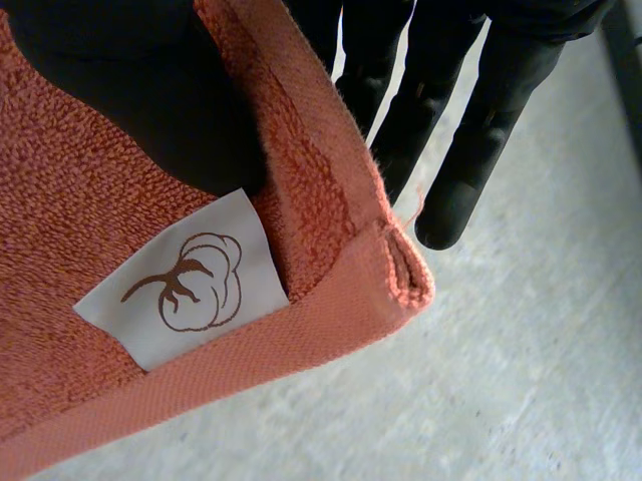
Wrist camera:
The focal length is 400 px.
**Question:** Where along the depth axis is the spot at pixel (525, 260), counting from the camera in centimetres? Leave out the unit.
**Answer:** 72.2

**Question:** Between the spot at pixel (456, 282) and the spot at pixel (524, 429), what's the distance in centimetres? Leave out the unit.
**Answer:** 31.8

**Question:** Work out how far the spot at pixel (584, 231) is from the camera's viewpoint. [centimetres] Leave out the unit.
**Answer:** 80.3

